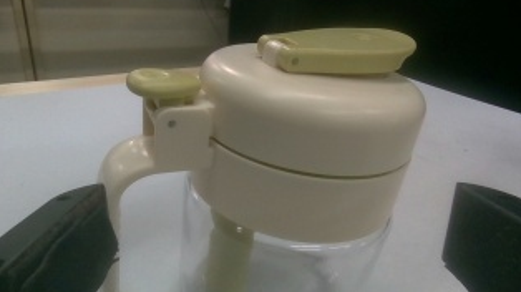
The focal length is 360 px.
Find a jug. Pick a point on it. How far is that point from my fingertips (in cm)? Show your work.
Where the fingertips would meet: at (273, 198), depth ≈ 11.4 cm
Jug: at (287, 130), depth ≈ 10.1 cm
Forward = object depth - fingertip depth = 10.1 - 11.4 = -1.3 cm
Right of the fingertips ≈ 0.3 cm
Down from the fingertips ≈ -2.0 cm
Straight-line distance = √(forward² + right² + down²) = √((-1.3)² + 0.3² + (-2.0)²) = 2.4 cm
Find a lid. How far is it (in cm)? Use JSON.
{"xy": [319, 125], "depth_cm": 9.9}
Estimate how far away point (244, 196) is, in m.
0.115
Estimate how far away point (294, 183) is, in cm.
10.8
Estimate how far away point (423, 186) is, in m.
0.306
